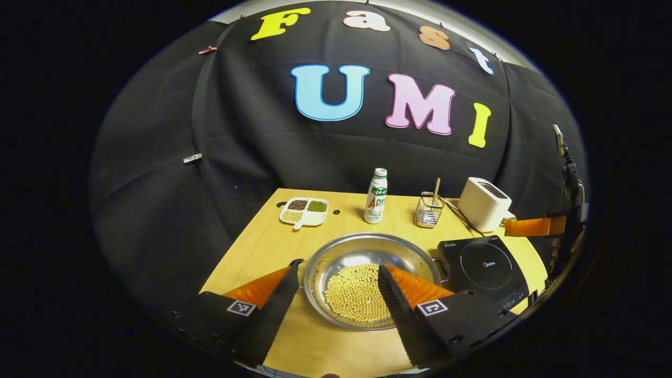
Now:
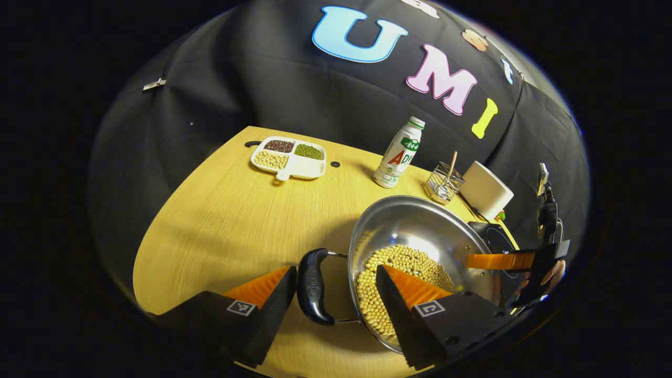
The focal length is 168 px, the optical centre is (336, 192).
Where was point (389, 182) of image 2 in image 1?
[373, 220]
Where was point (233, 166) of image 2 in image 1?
[270, 222]
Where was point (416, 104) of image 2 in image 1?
[403, 140]
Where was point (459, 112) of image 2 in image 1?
[447, 131]
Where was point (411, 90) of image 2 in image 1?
[393, 129]
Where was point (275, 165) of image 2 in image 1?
[294, 219]
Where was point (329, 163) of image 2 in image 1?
[332, 212]
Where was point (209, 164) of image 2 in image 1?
[255, 221]
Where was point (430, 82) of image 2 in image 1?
[407, 114]
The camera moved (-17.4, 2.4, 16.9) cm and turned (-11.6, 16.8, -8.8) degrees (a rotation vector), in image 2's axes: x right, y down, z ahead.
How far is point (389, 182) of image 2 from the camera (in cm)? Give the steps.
Match in image 1: (373, 220)
Lens distortion: small
Without the rotation = (373, 220) rotated by (11.6, -16.8, 8.8) degrees = (321, 187)
Parallax in x = 321 − 389 = -68 px
Pixels from centre = 321 − 336 = -15 px
Depth = (focal length × move right − pixels from centre × move ahead) ÷ parallax = (168 × (-17.4) − (-15) × 16.9) ÷ (-68) = (-2923.2 − (-253.5)) ÷ (-68) = -2669.7 ÷ (-68) = 39.3 cm
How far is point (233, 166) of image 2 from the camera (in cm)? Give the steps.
Match in image 1: (270, 222)
Lens distortion: too large to triangulate
Depth ≈ 27.9 cm
